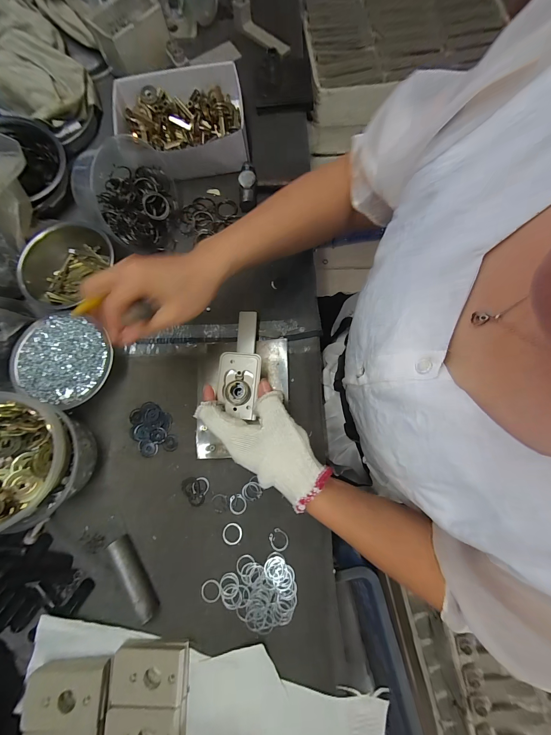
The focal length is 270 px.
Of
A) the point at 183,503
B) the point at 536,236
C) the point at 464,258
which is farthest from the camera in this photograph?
the point at 183,503

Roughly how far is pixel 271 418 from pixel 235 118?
503 millimetres

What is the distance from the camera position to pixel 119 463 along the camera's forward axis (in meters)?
0.37

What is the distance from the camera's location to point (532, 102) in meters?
0.17

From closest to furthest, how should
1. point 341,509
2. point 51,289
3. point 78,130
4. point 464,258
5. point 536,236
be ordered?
point 536,236, point 464,258, point 341,509, point 51,289, point 78,130

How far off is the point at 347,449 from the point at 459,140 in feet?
1.23

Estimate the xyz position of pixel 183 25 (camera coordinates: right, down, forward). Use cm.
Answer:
(-17.1, -63.7, 50.9)

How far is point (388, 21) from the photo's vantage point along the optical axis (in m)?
0.70

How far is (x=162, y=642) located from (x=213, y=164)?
2.132ft

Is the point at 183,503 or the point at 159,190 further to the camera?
the point at 159,190

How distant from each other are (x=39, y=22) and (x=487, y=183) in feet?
2.38

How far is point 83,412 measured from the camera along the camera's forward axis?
0.38 metres

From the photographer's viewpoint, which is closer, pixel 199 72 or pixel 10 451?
pixel 10 451

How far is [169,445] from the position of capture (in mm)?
370

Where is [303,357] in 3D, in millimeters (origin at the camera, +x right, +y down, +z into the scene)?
(40, -13, 385)

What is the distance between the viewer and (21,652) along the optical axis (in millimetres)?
318

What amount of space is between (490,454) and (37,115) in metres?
0.74

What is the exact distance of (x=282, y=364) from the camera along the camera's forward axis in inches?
14.64

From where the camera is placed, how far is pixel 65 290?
40.8 cm

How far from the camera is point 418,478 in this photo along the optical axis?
0.23 meters

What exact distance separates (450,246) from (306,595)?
1.296 ft

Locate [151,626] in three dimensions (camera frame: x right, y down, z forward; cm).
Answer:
(-14.5, 30.5, 32.1)

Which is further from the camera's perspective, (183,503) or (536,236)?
(183,503)
